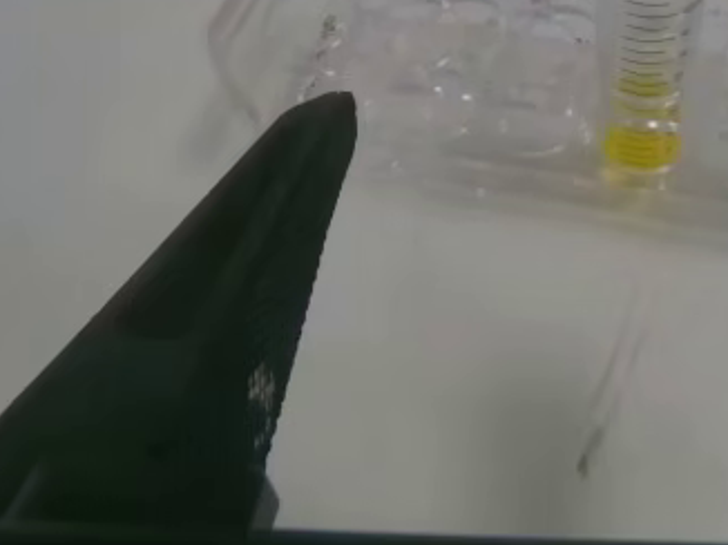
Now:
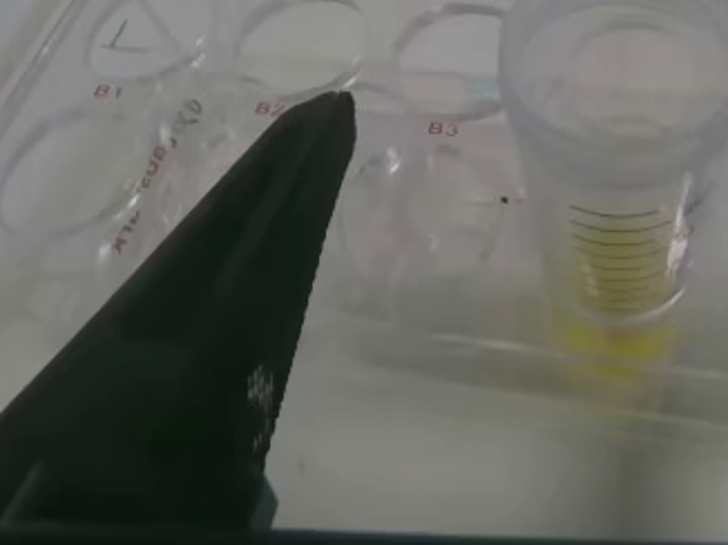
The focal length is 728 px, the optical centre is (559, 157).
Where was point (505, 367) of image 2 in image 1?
[557, 185]
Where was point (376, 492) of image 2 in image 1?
[466, 254]
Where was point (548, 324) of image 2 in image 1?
[588, 160]
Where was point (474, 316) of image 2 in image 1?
[537, 152]
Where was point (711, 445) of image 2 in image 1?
[696, 239]
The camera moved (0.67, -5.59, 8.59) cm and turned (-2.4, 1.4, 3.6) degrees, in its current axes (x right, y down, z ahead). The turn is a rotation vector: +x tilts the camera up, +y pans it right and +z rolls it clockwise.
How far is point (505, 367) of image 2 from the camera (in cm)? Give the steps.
Same point in image 1: (557, 185)
Lens distortion: small
With the camera's turn undone = (557, 185) rotated by (2.4, -1.4, -3.6) degrees = (540, 155)
Parallax in y = 155 − 367 = -212 px
Pixels from centre = 155 − 157 = -2 px
Depth = (focal length × move down − pixels from centre × move ahead) ÷ parallax = (728 × (-5.59) − (-2) × 8.59) ÷ (-212) = (-4069.52 − (-17.18)) ÷ (-212) = -4052.34 ÷ (-212) = 19.1 cm
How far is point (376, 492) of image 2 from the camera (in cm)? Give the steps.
Same point in image 1: (466, 254)
Lens distortion: small
With the camera's turn undone = (466, 254) rotated by (2.4, -1.4, -3.6) degrees = (454, 230)
Parallax in y = 230 − 492 = -262 px
Pixels from centre = 230 − 157 = 73 px
Depth = (focal length × move down − pixels from centre × move ahead) ÷ parallax = (728 × (-5.59) − 73 × 8.59) ÷ (-262) = (-4069.52 − 627.07) ÷ (-262) = -4696.59 ÷ (-262) = 17.9 cm
